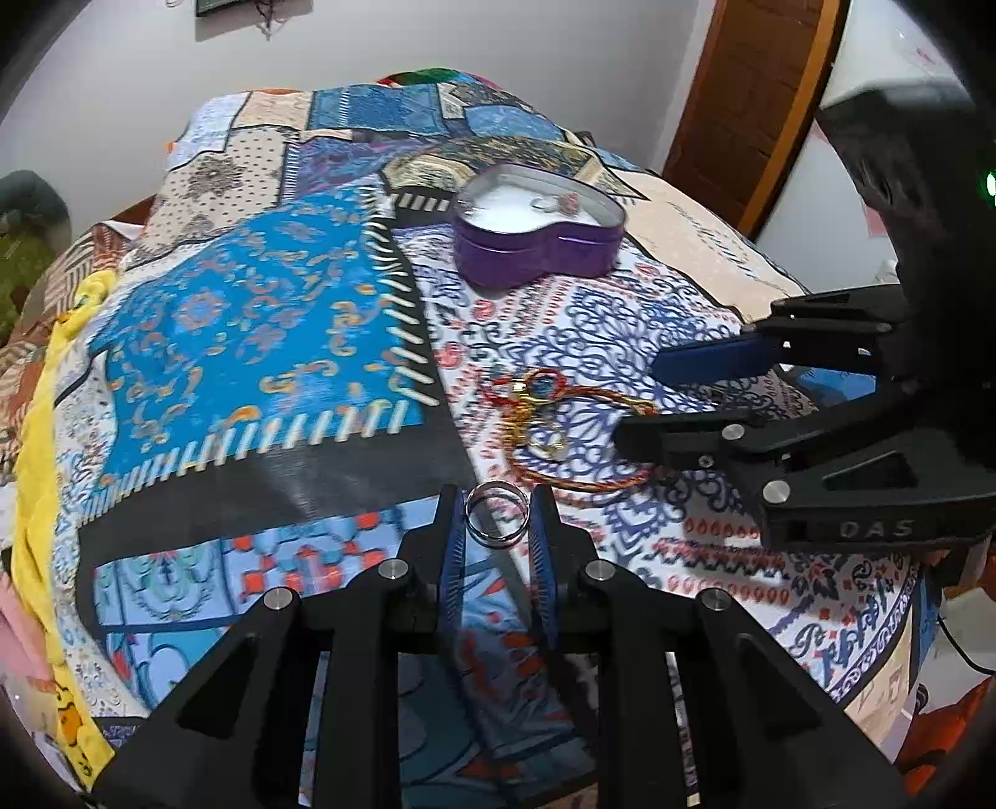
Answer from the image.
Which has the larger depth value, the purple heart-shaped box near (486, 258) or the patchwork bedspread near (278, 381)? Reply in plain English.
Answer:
I'd go with the purple heart-shaped box.
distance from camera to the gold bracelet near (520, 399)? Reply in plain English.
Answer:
Depth: 16.4 centimetres.
